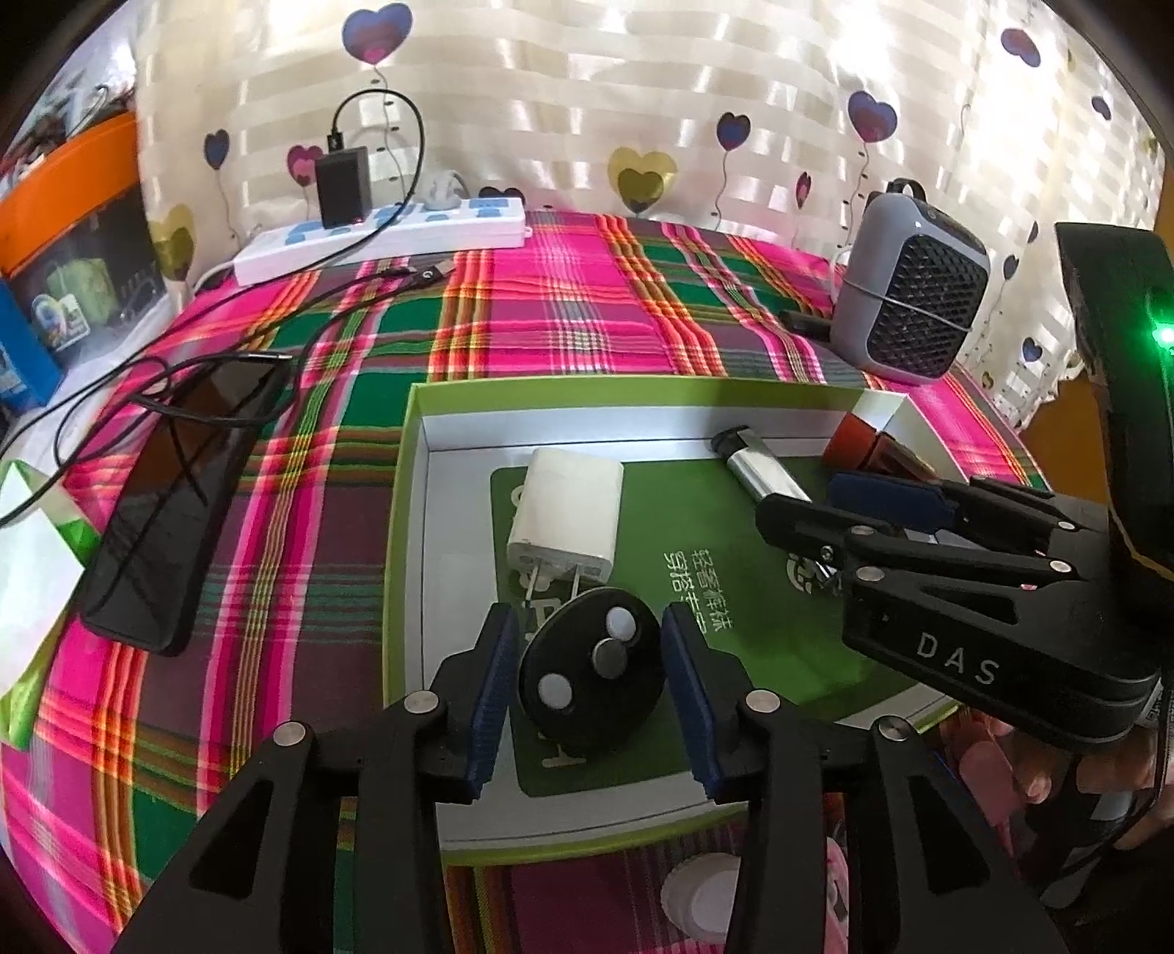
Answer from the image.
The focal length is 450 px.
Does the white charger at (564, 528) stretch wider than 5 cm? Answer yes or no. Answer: no
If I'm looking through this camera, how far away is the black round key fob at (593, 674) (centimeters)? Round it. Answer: around 11 cm
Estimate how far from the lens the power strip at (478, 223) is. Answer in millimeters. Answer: around 293 mm
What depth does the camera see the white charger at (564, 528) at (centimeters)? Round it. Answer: around 14 cm
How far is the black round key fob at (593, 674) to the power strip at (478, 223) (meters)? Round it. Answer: around 0.33 m
